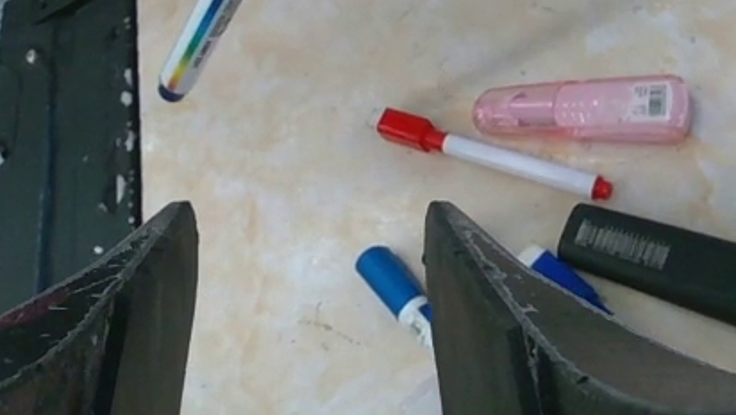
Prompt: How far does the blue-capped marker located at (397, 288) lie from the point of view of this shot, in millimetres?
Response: Seen from the camera, the blue-capped marker located at (397, 288) lies at a depth of 306 mm.

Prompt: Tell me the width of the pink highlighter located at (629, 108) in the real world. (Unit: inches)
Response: The pink highlighter located at (629, 108) measures 0.9 in across.

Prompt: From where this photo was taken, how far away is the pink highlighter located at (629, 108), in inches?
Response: The pink highlighter located at (629, 108) lies at roughly 11.6 in from the camera.

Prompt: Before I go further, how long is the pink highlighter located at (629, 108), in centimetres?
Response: The real-world length of the pink highlighter located at (629, 108) comes to approximately 8.5 cm.

